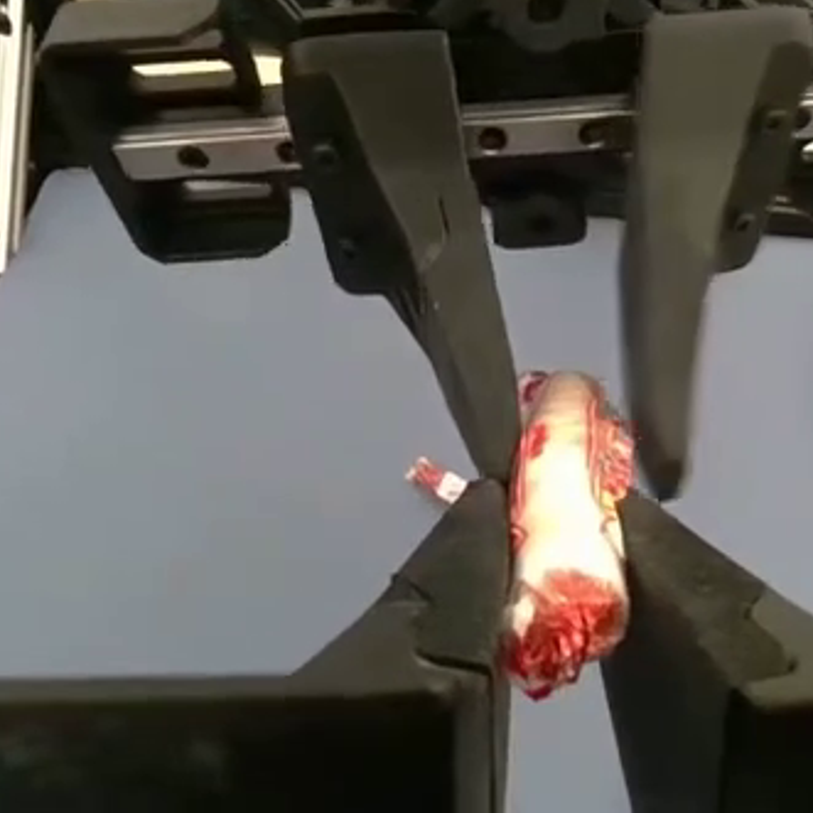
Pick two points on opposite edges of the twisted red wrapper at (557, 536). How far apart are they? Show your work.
True size ≈ 1.2 cm
Opposite edges: (513, 533), (623, 541)
Size in pixels = sqrt((623 - 513)^2 + (541 - 533)^2) = 110 px
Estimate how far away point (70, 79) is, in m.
0.143
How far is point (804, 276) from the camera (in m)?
0.534
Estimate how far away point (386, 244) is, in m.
0.155
